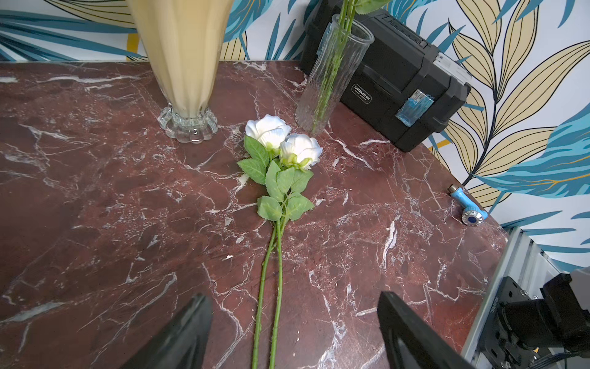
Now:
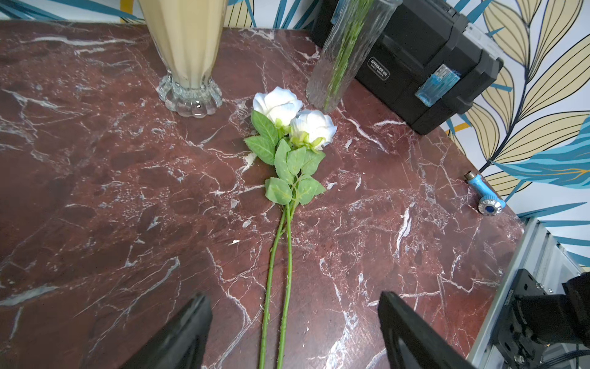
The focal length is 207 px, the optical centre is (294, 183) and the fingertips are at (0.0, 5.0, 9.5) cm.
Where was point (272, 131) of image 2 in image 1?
[263, 154]
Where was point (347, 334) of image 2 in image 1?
[336, 343]
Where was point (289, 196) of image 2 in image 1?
[279, 213]
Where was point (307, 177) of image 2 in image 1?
[296, 195]
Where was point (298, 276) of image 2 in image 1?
[288, 288]
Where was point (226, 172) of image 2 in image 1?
[221, 192]
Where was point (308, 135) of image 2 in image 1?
[296, 156]
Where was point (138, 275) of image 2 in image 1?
[138, 290]
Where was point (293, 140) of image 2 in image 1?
[282, 161]
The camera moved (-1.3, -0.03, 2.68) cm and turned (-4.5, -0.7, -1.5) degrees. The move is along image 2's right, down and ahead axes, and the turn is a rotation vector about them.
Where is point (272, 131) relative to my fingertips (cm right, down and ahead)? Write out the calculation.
In image 1: (263, 154)
Lens distortion: small
Corrected for the turn = (263, 154) rotated by (4.5, 0.7, 1.5) degrees = (266, 136)
Shift in x = 266 − 272 = -6 px, too small to triangulate
Depth by eye ≈ 32.2 cm
Right of the camera ≈ -3.5 cm
Down from the camera ≈ -7.5 cm
From the fingertips = (right, down, depth) − fingertips = (-3.5, -7.5, 32.2) − (0.0, 5.0, 9.5) = (-3.5, -12.5, 22.7) cm
Between the fingers? no
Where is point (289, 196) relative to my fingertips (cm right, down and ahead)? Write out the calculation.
In image 1: (279, 213)
Lens distortion: small
Corrected for the turn = (279, 213) rotated by (4.5, 0.7, 1.5) degrees = (281, 196)
Shift in x = 281 − 289 = -8 px, too small to triangulate
Depth by eye ≈ 30.0 cm
Right of the camera = (x − centre x) × depth / focal length = (289 − 294) × 30.0 / 207 = -0.7 cm
Down from the camera = (y − centre y) × depth / focal length = (196 − 183) × 30.0 / 207 = 1.9 cm
From the fingertips = (right, down, depth) − fingertips = (-0.7, 1.9, 30.0) − (0.0, 5.0, 9.5) = (-0.7, -3.1, 20.5) cm
Between the fingers? no
